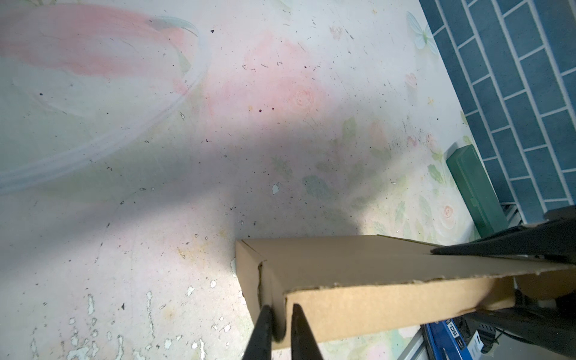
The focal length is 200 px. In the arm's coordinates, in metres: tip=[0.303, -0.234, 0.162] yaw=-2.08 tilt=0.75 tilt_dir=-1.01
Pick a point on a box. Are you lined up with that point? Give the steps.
Box: at (369, 284)
Where the gripper would land if lowered straight down: (278, 314)
Error right in the picture ≈ 0.051 m
Error up in the picture ≈ 0.009 m
Picture right, in the arm's axes = (cos(yaw), sin(yaw)) = (cos(-2.08), sin(-2.08)) = (-0.487, -0.873)
Picture up, in the arm's axes = (-sin(yaw), cos(yaw)) = (0.873, -0.487)
Move = error right × picture right + error up × picture up = 0.051 × (-0.487, -0.873) + 0.009 × (0.873, -0.487) = (-0.017, -0.049) m
Goal = tip + move = (0.303, -0.234) + (-0.017, -0.049) = (0.286, -0.283) m
Distance to move = √((-0.017)² + (-0.049)²) = 0.052 m
Lined up (within 0.02 m)? 0.052 ≥ 0.02, so no
